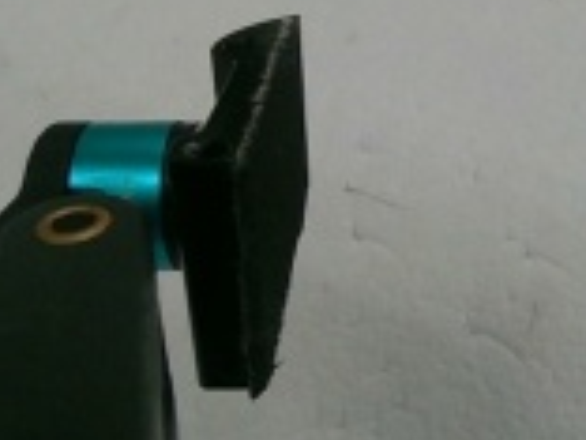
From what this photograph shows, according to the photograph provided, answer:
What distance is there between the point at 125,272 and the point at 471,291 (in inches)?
3.80

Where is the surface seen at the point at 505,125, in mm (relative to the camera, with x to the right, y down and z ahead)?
(46, -20, 172)

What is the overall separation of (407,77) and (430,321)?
0.196 ft

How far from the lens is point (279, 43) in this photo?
0.100m

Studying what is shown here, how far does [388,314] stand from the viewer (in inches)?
6.06

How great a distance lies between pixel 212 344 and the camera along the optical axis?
8.7 cm

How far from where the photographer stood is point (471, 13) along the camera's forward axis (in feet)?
0.625

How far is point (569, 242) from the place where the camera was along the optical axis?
6.13 inches

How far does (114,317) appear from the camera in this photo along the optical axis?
0.065m

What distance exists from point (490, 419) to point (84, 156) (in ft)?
0.286

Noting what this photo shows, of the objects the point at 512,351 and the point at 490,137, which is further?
the point at 490,137

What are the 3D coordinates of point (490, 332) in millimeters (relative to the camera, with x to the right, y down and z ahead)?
(36, 20, 149)

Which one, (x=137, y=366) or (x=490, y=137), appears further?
(x=490, y=137)

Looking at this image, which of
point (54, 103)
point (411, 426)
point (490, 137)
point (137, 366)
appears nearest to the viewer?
point (137, 366)

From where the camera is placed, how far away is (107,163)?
0.283ft

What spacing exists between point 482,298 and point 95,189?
89mm

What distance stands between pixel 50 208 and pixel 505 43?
0.438 feet

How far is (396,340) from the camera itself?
5.95 inches

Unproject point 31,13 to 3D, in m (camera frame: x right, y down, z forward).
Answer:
(-0.065, -0.052, 0.209)

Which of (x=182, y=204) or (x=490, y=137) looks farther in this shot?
(x=490, y=137)

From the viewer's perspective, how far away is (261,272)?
8.7 centimetres

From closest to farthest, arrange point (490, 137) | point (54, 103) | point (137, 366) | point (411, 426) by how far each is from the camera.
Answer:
point (137, 366), point (411, 426), point (490, 137), point (54, 103)
